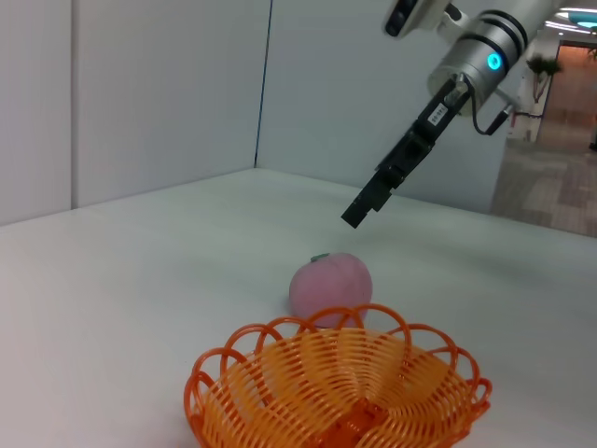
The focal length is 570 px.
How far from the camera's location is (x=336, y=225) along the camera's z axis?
25.76 inches

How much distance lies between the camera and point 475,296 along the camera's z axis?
1.629 ft

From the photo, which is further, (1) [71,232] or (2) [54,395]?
(1) [71,232]

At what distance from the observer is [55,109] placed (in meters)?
0.54

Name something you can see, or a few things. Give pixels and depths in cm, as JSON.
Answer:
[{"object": "peach", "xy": [330, 287], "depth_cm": 39.0}, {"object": "basket", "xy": [340, 392], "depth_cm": 31.8}]

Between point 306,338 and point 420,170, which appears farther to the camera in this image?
point 420,170

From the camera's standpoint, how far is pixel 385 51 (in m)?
0.79

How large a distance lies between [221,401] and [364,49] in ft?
2.08

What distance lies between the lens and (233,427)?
0.27 m

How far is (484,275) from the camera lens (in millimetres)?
550

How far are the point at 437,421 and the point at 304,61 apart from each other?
0.63m

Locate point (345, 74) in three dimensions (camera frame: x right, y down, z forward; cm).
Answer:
(7.6, -21.8, 81.2)

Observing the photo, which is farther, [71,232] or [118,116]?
[118,116]

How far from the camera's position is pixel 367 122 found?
0.82 meters

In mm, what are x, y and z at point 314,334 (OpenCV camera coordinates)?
(13, 62, 326)

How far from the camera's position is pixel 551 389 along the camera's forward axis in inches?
14.21

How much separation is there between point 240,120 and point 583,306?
507 millimetres

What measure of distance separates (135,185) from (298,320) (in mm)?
400
